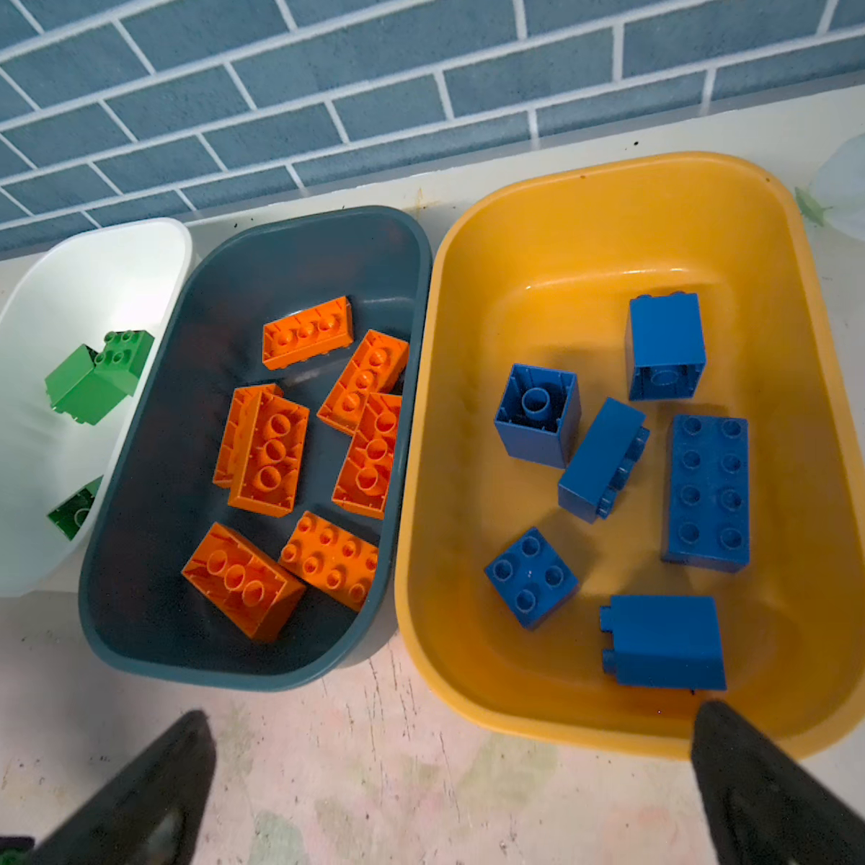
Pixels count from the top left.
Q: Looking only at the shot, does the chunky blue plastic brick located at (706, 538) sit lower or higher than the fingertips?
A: higher
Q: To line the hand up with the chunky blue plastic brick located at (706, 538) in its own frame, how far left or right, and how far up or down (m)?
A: 0.114 metres to the right, 0.039 metres down
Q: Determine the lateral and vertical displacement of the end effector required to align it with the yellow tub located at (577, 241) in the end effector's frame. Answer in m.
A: 0.079 metres to the right, 0.062 metres up
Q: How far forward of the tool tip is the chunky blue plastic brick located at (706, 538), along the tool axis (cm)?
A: 10.9 centimetres
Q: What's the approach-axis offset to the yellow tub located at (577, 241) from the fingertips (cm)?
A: 24.0 centimetres
